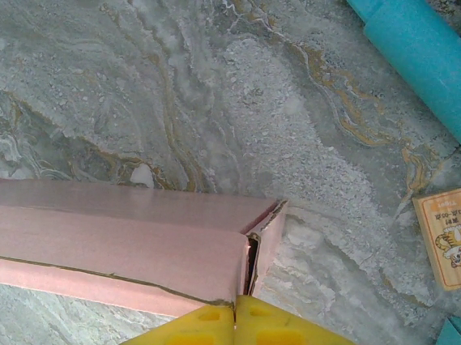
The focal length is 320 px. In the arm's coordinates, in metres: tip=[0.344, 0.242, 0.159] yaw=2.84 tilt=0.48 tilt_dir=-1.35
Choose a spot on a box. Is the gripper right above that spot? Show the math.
Box: at (169, 253)
Going straight down, the gripper lands at: (280, 240)
Gap right in the picture ≈ -0.030 m
Gap up in the picture ≈ 0.014 m (measured in the arm's xy plane; from this camera angle, the point appears below the landing spot)
Picture right, in the arm's axes = (cos(yaw), sin(yaw)) = (cos(2.84), sin(2.84)) = (-0.955, 0.297)
Picture up, in the arm's axes = (-sin(yaw), cos(yaw)) = (-0.297, -0.955)
Move = gap right × picture right + gap up × picture up = -0.030 × (-0.955, 0.297) + 0.014 × (-0.297, -0.955) = (0.024, -0.022) m
New position = tip + move = (0.344, 0.242) + (0.024, -0.022) = (0.368, 0.220) m
Distance to move = √(0.024² + (-0.022)²) = 0.033 m
Lined up (within 0.02 m)? 0.033 ≥ 0.02, so no
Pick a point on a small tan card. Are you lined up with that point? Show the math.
Small tan card: at (446, 215)
Going straight down, the gripper lands at: (280, 240)
Gap right in the picture ≈ 0.101 m
Gap up in the picture ≈ 0.019 m
Picture right, in the arm's axes = (cos(yaw), sin(yaw)) = (cos(2.84), sin(2.84)) = (-0.955, 0.297)
Picture up, in the arm's axes = (-sin(yaw), cos(yaw)) = (-0.297, -0.955)
Move = gap right × picture right + gap up × picture up = 0.101 × (-0.955, 0.297) + 0.019 × (-0.297, -0.955) = (-0.102, 0.012) m
New position = tip + move = (0.344, 0.242) + (-0.102, 0.012) = (0.242, 0.254) m
Distance to move = √((-0.102)² + 0.012²) = 0.103 m
Lined up (within 0.02 m)? 0.103 ≥ 0.02, so no
